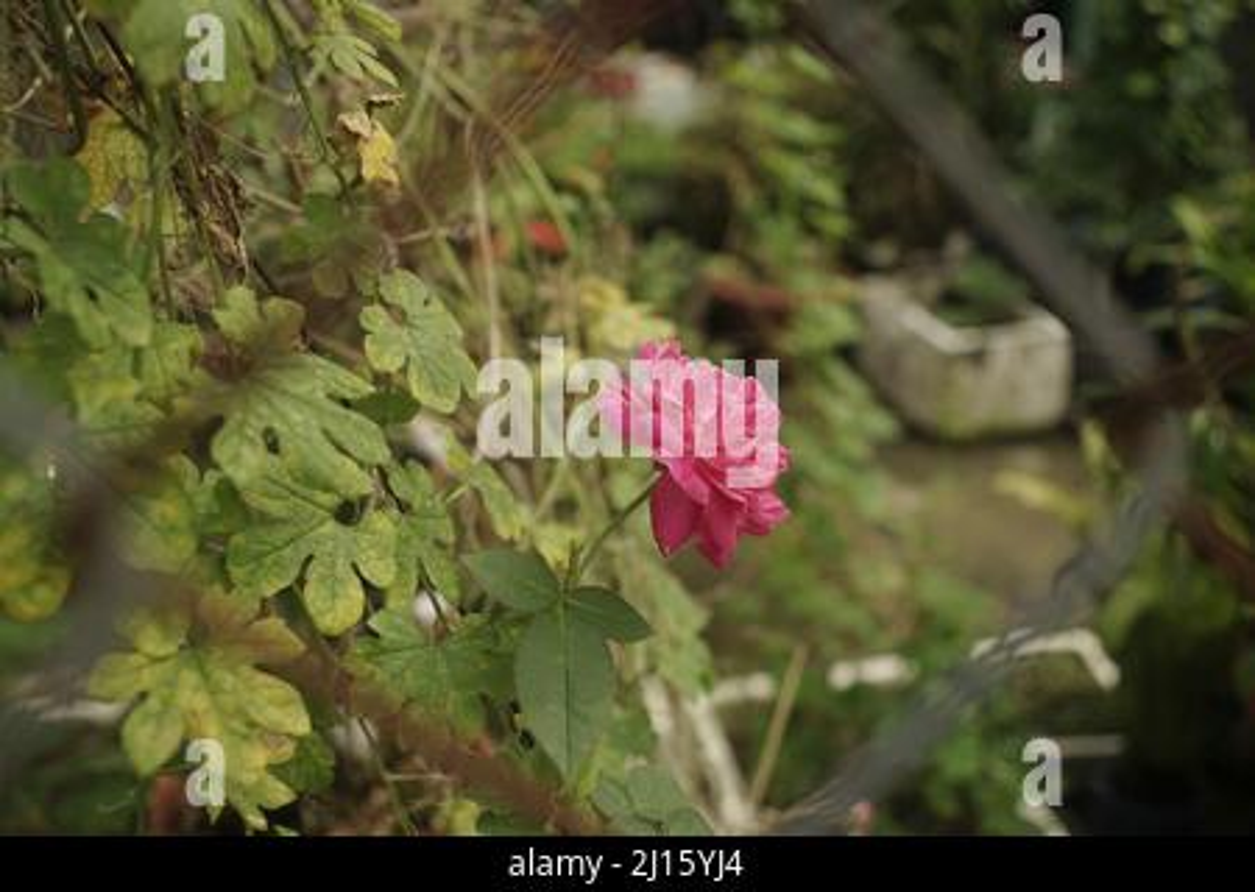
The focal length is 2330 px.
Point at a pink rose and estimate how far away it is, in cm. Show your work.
Location: (701, 450)
Endpoints: (648, 344), (746, 533)
Span in the image = sqrt((746 - 648)**2 + (533 - 344)**2) = 213 px
True span ~ 7.0 cm
Distance = focal length * true span / span in the image = 2330 * 7.0 / 213 = 76.6 cm
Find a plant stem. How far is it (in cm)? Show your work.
Location: (612, 528)
Endpoints: (573, 578), (656, 478)
Span in the image = sqrt((656 - 573)**2 + (578 - 478)**2) = 130 px
True span ~ 4.6 cm
Distance = focal length * true span / span in the image = 2330 * 4.6 / 130 = 82.4 cm
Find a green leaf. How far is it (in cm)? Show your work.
Location: (213, 706)
Endpoints: (115, 653), (294, 751)
Span in the image = sqrt((294 - 115)**2 + (751 - 653)**2) = 204 px
True span ~ 6.5 cm
Distance = focal length * true span / span in the image = 2330 * 6.5 / 204 = 74.2 cm
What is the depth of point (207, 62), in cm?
71.9
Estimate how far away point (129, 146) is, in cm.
78.3
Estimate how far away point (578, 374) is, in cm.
103.2
